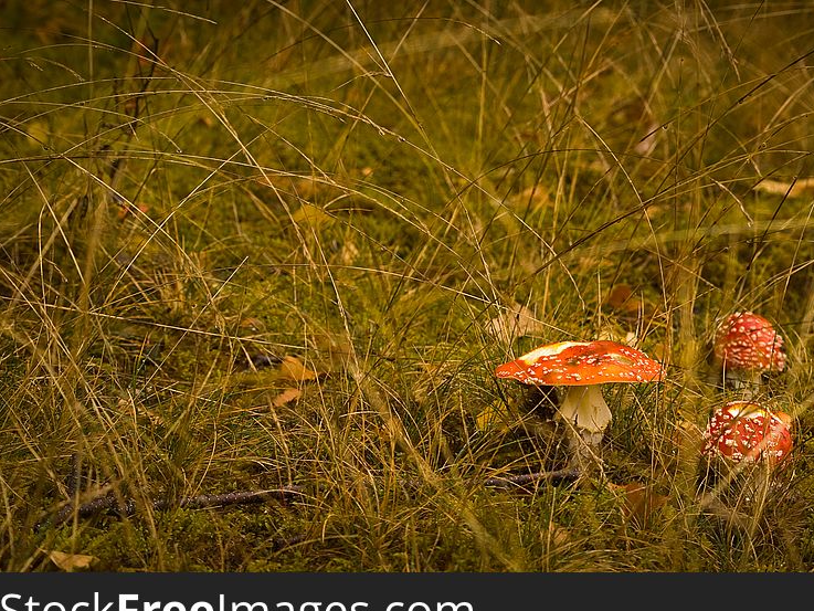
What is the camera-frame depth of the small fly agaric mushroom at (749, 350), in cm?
268.2
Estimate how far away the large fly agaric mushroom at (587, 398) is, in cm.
215.8
